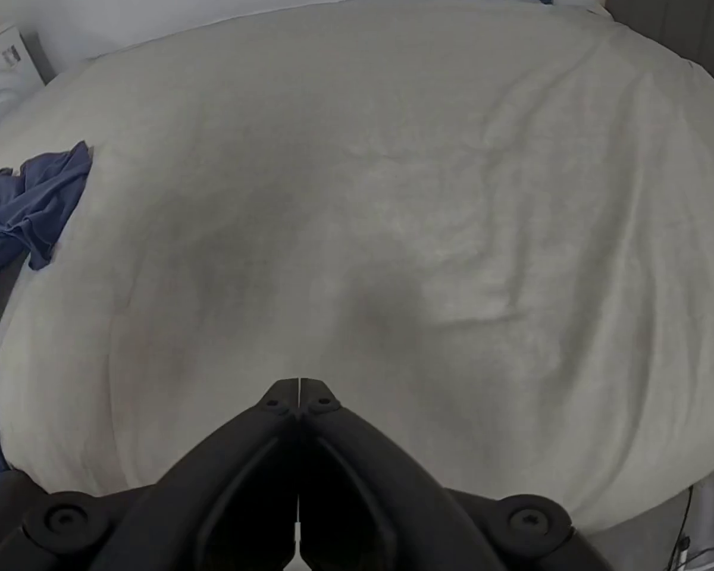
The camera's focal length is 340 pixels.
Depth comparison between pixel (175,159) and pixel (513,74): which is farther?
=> Pixel (513,74).
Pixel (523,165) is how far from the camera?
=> Around 28.1 cm.
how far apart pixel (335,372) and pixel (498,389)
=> Around 9.9 cm.
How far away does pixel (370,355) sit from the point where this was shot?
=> Around 20.4 cm.
